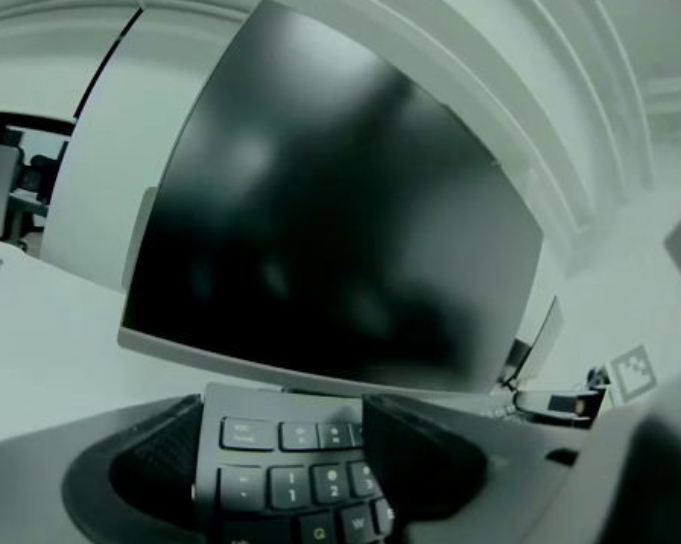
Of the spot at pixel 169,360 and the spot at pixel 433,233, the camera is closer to the spot at pixel 169,360.
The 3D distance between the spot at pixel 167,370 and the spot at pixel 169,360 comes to 19 centimetres.
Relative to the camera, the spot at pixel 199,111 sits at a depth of 13 centimetres.
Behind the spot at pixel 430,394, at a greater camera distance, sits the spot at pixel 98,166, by 15 centimetres.
